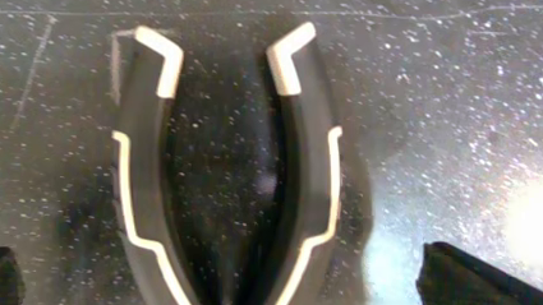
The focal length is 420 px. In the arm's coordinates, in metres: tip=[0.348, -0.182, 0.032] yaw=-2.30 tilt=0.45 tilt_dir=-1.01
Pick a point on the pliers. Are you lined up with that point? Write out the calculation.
Pliers: pixel (151, 183)
Spot straight below the gripper: (207, 244)
Gap right in the image ≈ -0.014 m
Gap up in the image ≈ 0.021 m
Image right, in the arm's axes = (cos(yaw), sin(yaw)) = (cos(-2.30), sin(-2.30)) = (-0.666, -0.746)
Image up, in the arm's axes = (-sin(yaw), cos(yaw)) = (0.746, -0.666)
Move = gap right · image right + gap up · image up = -0.014 · (-0.666, -0.746) + 0.021 · (0.746, -0.666) = (0.025, -0.004) m
Goal = tip + move = (0.348, -0.182) + (0.025, -0.004) = (0.373, -0.186) m
Distance to move = √(0.025² + (-0.004)²) = 0.025 m
Lined up (within 0.02 m)? 0.025 ≥ 0.02, so no
